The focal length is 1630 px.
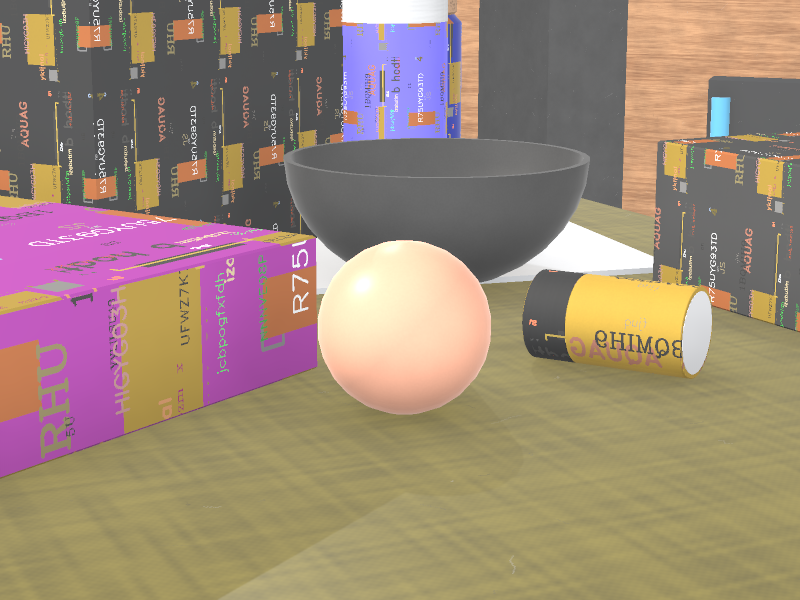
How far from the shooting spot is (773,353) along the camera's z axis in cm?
61.3

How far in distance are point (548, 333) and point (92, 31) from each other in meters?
0.232

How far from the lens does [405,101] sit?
3.000ft

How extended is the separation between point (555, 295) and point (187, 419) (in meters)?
0.144

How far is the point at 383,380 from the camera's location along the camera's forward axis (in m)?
0.510

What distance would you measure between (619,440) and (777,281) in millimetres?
175

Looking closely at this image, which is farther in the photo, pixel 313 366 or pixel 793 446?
pixel 313 366

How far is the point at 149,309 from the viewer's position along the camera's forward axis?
513mm

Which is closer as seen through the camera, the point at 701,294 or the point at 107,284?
the point at 107,284

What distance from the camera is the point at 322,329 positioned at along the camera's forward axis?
1.712 feet

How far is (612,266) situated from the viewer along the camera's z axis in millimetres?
762

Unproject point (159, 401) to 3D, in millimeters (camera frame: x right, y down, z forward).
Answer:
(-77, 33, 522)

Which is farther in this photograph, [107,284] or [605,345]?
[605,345]

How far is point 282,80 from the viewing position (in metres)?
0.789

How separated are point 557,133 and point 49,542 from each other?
3280 mm

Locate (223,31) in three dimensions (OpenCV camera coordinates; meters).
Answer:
(-0.081, -0.123, 0.744)

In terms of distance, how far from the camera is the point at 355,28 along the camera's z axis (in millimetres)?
913
